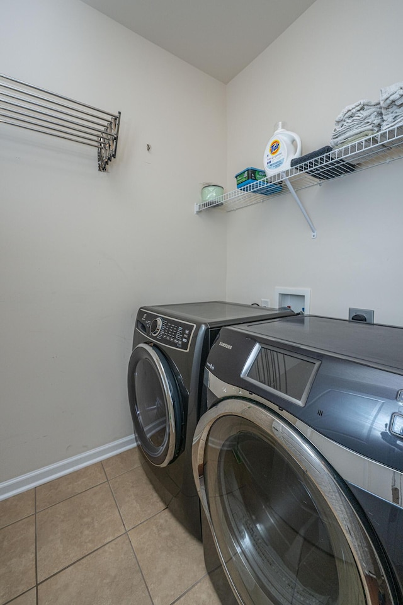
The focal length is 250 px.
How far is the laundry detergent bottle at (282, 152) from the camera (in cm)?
135.9
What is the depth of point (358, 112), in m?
1.03
